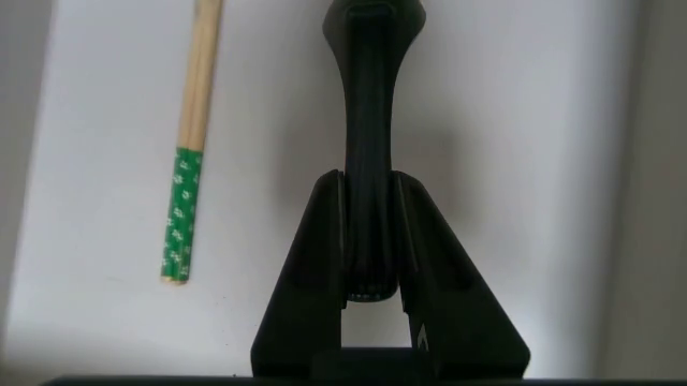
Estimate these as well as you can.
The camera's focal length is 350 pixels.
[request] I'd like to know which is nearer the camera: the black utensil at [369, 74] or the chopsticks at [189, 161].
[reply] Pretty sure it's the black utensil.
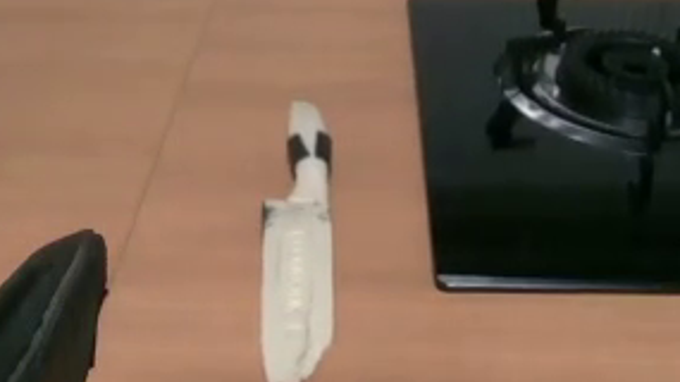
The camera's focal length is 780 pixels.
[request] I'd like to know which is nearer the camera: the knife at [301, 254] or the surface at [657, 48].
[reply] Pretty sure it's the knife at [301, 254].
